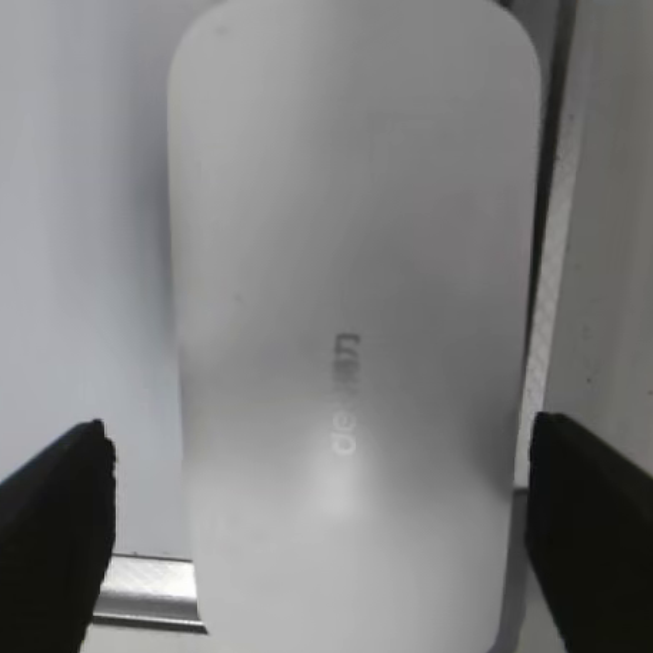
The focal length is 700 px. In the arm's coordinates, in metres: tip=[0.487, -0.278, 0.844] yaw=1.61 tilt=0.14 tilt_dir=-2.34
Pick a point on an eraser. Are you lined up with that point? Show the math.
Eraser: at (350, 329)
Going straight down, the gripper lands at: (322, 432)
Error right in the image ≈ 0.005 m
Error up in the image ≈ 0.020 m
Image right, in the arm's axes = (cos(yaw), sin(yaw)) = (cos(1.61), sin(1.61)) = (-0.039, 0.999)
Image up, in the arm's axes = (-sin(yaw), cos(yaw)) = (-0.999, -0.039)
Move = error right × image right + error up × image up = 0.005 × (-0.039, 0.999) + 0.020 × (-0.999, -0.039) = (-0.020, 0.004) m
Goal = tip + move = (0.487, -0.278) + (-0.020, 0.004) = (0.467, -0.274) m
Distance to move = √((-0.020)² + 0.004²) = 0.02040 m
Lined up (within 0.02 m)? 0.02040 ≥ 0.02, so no
